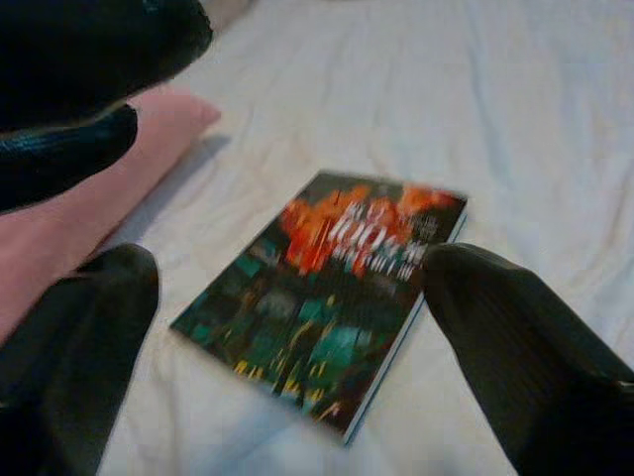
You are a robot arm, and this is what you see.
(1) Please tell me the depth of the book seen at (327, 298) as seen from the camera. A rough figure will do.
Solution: 266 mm
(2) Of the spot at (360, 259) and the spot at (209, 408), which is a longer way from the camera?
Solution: the spot at (360, 259)
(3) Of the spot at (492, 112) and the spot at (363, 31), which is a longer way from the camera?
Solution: the spot at (363, 31)
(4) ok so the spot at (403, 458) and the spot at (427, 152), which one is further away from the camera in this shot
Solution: the spot at (427, 152)
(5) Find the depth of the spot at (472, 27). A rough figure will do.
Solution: 585 mm
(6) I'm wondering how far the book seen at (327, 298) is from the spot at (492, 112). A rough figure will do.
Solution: 279 mm
